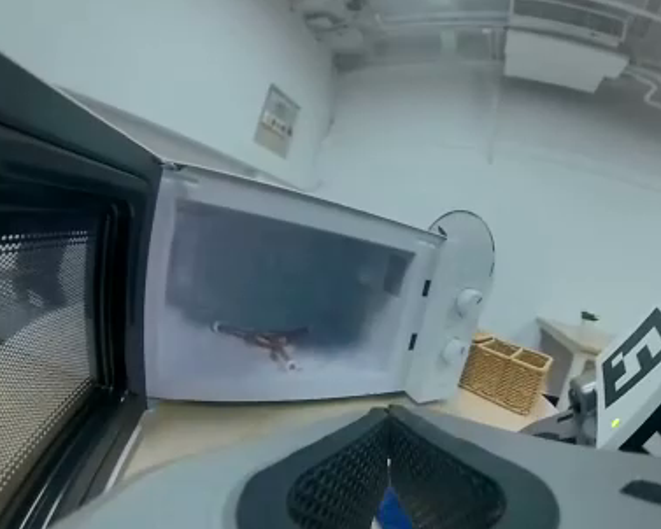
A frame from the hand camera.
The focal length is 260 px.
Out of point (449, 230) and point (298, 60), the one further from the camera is point (298, 60).
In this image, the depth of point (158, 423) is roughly 0.8 ft.
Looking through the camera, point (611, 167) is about 4.8 ft away.
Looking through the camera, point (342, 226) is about 1.0 ft away.
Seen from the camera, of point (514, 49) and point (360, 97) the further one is point (360, 97).
